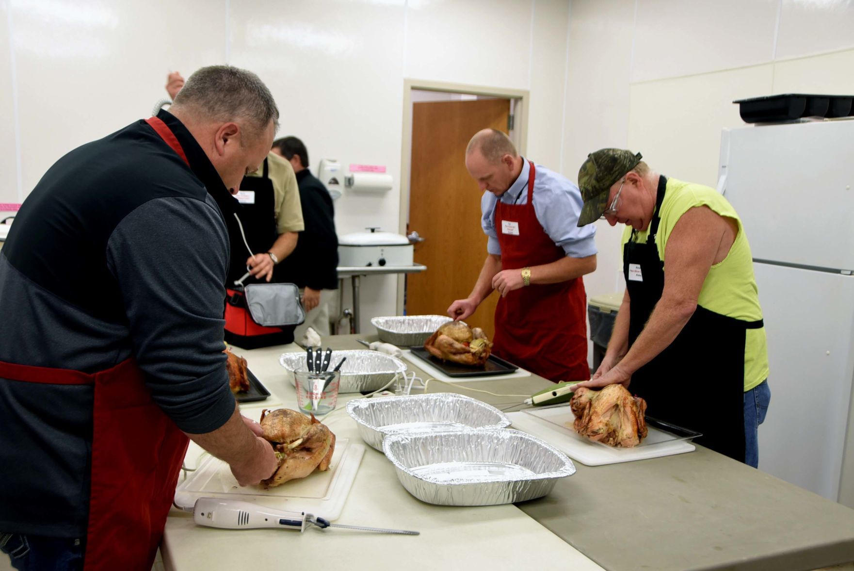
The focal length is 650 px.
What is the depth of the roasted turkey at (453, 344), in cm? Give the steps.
Endpoints: (428, 337), (488, 357)
Physical size: about 24.4 cm
Size in pixels = sqrt((488 - 428)^2 + (357 - 337)^2) = 63 px
Depth = focal length * physical size / size in pixels = 650 * 24.4 / 63 = 251.7 cm
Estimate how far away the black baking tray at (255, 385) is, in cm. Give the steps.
Endpoints: (247, 370), (270, 395)
Physical size: about 11.0 cm
Size in pixels = sqrt((270 - 247)^2 + (395 - 370)^2) = 34 px
Depth = focal length * physical size / size in pixels = 650 * 11.0 / 34 = 210.3 cm
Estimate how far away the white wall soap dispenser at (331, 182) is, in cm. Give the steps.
Endpoints: (335, 160), (335, 201)
Physical size: about 31.6 cm
Size in pixels = 201 - 160 = 41 px
Depth = focal length * physical size / size in pixels = 650 * 31.6 / 41 = 501.0 cm
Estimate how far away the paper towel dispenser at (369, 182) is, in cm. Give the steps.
Endpoints: (345, 181), (393, 183)
Physical size: about 37.6 cm
Size in pixels = sqrt((393 - 345)^2 + (183 - 181)^2) = 48 px
Depth = focal length * physical size / size in pixels = 650 * 37.6 / 48 = 509.2 cm
